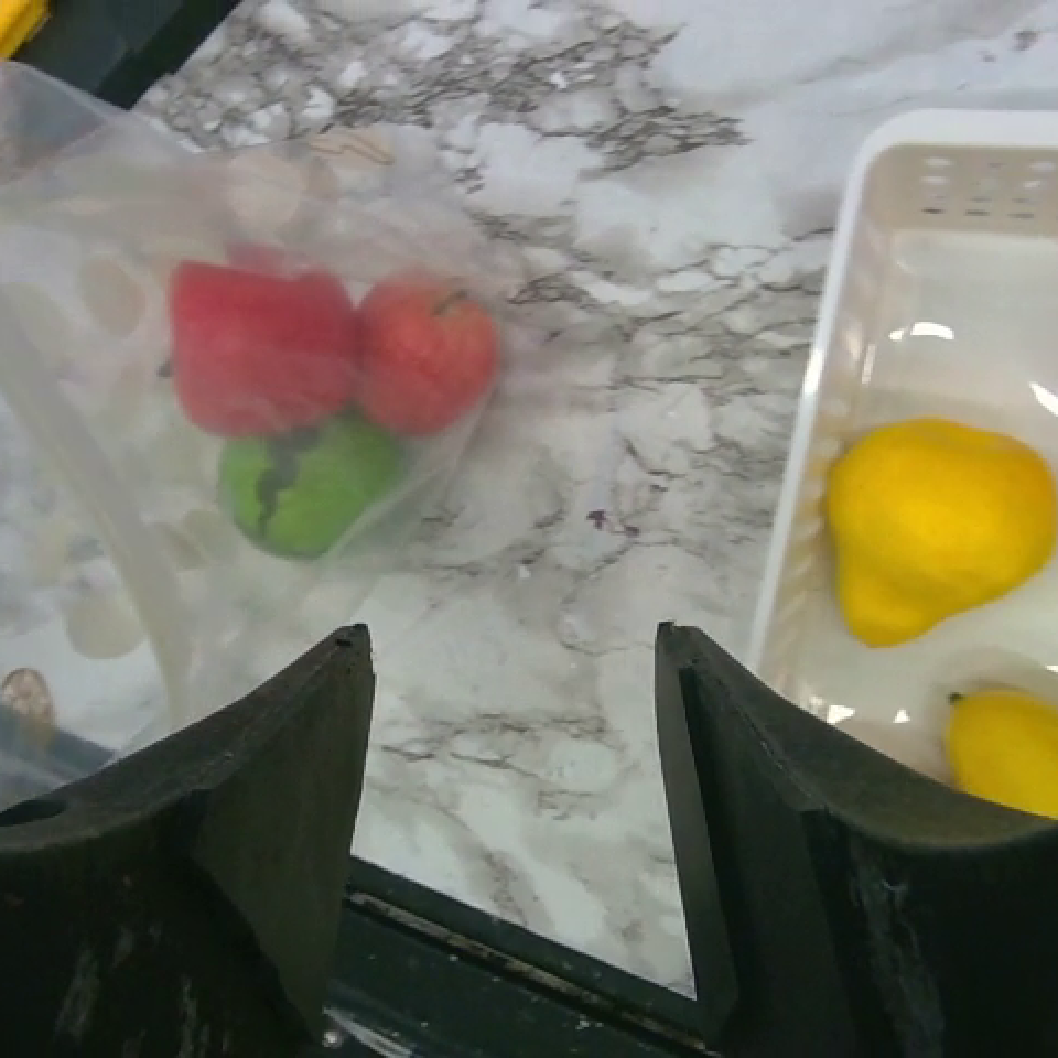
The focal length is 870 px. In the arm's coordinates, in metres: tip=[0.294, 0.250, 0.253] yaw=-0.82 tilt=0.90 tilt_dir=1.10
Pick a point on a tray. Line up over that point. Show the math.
Tray: at (1012, 252)
Spot straight below the gripper: (766, 558)
Offset right in the image ~ 0.093 m
Offset up in the image ~ 0.114 m
Image right, in the arm's axes = (cos(yaw), sin(yaw)) = (cos(-0.82), sin(-0.82)) = (0.682, -0.731)
Image up, in the arm's axes = (-sin(yaw), cos(yaw)) = (0.731, 0.682)
Move = offset right * image right + offset up * image up = 0.093 * (0.682, -0.731) + 0.114 * (0.731, 0.682) = (0.147, 0.010) m
Target = tip + move = (0.294, 0.250) + (0.147, 0.010) = (0.441, 0.260) m
Distance to move = sqrt(0.147**2 + 0.010**2) = 0.147 m
Lined up before the move (within 0.02 m)? 0.147 >= 0.02, so no
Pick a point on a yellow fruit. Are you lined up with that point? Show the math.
Yellow fruit: at (937, 505)
Spot straight below the gripper: (766, 558)
Offset right in the image ~ 0.066 m
Offset up in the image ~ 0.021 m
Image right, in the arm's axes = (cos(yaw), sin(yaw)) = (cos(-0.82), sin(-0.82)) = (0.682, -0.731)
Image up, in the arm's axes = (-sin(yaw), cos(yaw)) = (0.731, 0.682)
Move = offset right * image right + offset up * image up = 0.066 * (0.682, -0.731) + 0.021 * (0.731, 0.682) = (0.060, -0.034) m
Target = tip + move = (0.294, 0.250) + (0.060, -0.034) = (0.354, 0.216) m
Distance to move = sqrt(0.060**2 + (-0.034)**2) = 0.069 m
Lined up (within 0.02 m)? 0.069 >= 0.02, so no
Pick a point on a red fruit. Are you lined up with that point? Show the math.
Red fruit: at (428, 340)
Spot straight below the gripper: (766, 558)
Offset right in the image ~ -0.123 m
Offset up in the image ~ 0.091 m
Image right, in the arm's axes = (cos(yaw), sin(yaw)) = (cos(-0.82), sin(-0.82)) = (0.682, -0.731)
Image up, in the arm's axes = (-sin(yaw), cos(yaw)) = (0.731, 0.682)
Move = offset right * image right + offset up * image up = -0.123 * (0.682, -0.731) + 0.091 * (0.731, 0.682) = (-0.017, 0.152) m
Target = tip + move = (0.294, 0.250) + (-0.017, 0.152) = (0.277, 0.402) m
Distance to move = sqrt((-0.017)**2 + 0.152**2) = 0.153 m
Lined up (within 0.02 m)? 0.153 >= 0.02, so no
